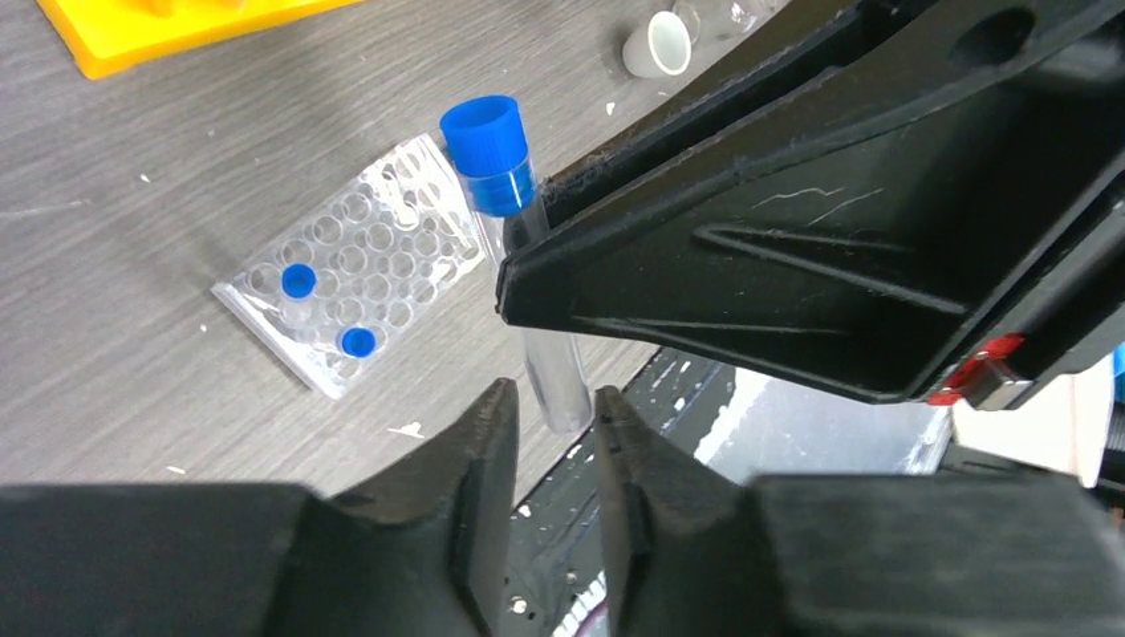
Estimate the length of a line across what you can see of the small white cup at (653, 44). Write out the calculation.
Real span: about 5.1 cm
Opposite edges: (624, 48), (689, 40)
Apparent span = sqrt((689 - 624)^2 + (48 - 40)^2) = 65 px
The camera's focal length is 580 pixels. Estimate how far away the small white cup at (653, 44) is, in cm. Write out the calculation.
Depth = focal length * real span / apparent span = 580 * 5.1 / 65 = 45.5 cm
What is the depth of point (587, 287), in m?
0.10
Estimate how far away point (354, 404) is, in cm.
32.9
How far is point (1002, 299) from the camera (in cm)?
9.8
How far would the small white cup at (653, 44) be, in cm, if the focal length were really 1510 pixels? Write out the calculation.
Depth = focal length * real span / apparent span = 1510 * 5.1 / 65 = 118.5 cm
